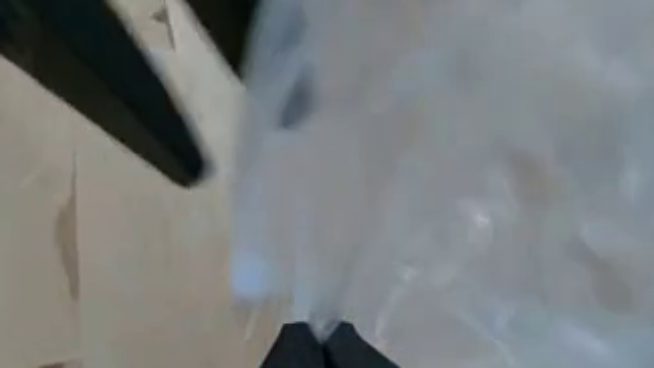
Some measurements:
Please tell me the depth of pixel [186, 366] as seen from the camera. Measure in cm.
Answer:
17.1
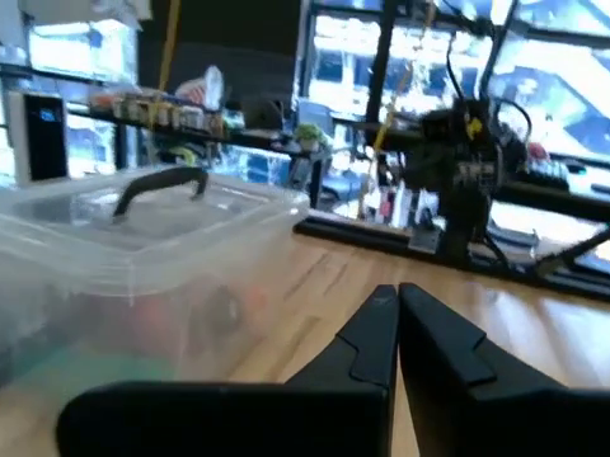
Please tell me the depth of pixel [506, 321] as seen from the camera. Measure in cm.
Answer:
51.0
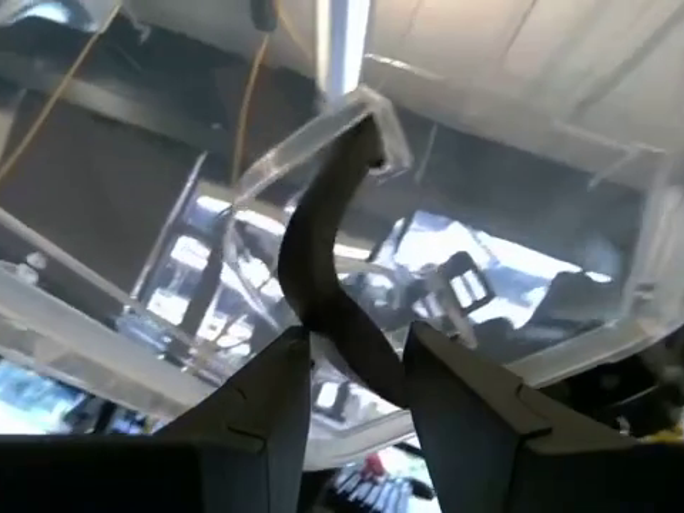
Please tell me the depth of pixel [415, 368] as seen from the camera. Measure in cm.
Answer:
9.5
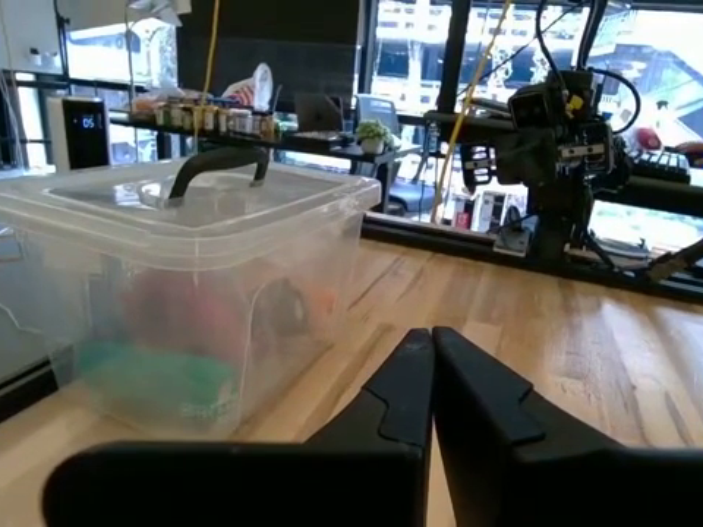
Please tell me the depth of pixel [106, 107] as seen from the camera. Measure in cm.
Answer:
152.1
